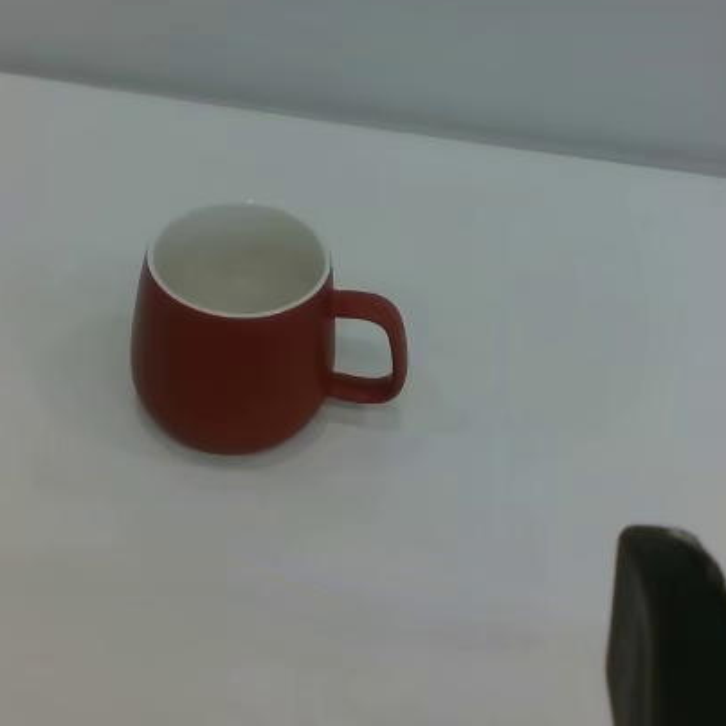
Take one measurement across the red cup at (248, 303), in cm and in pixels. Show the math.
True size: about 11.1 cm
Edges: (210, 207), (299, 429)
Size in the image = sqrt((299 - 210)^2 + (429 - 207)^2) = 239 px
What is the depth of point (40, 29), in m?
0.70
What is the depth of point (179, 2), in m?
0.68
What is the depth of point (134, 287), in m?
0.56
